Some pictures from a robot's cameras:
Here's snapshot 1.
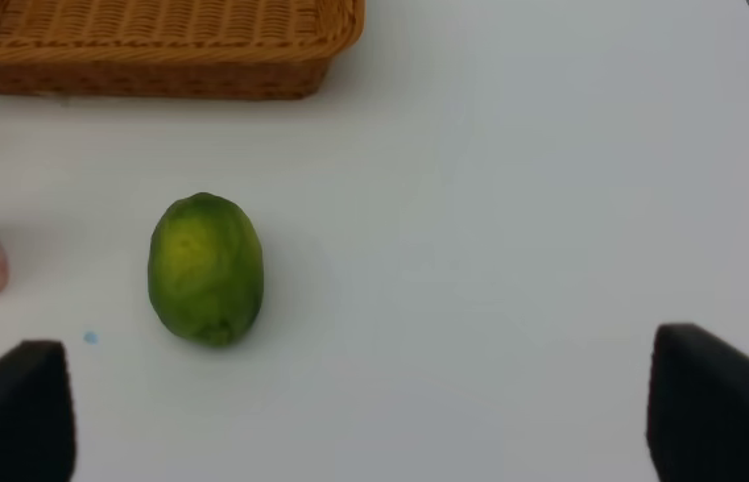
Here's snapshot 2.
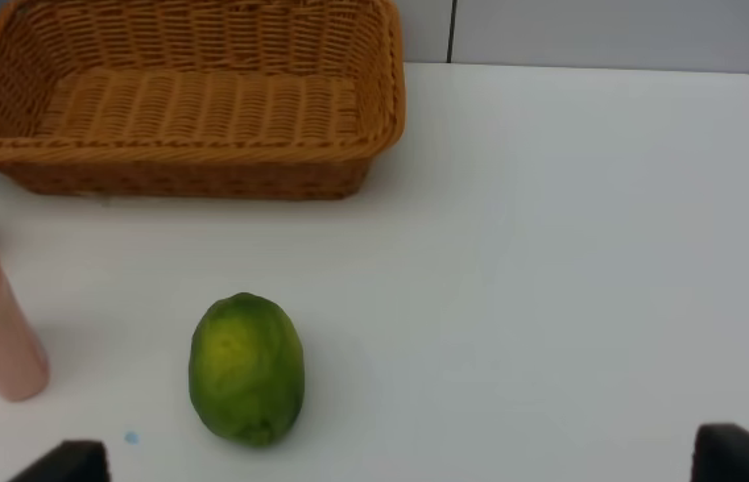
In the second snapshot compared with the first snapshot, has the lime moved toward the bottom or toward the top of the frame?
Toward the bottom
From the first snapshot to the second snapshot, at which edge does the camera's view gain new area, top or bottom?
Top
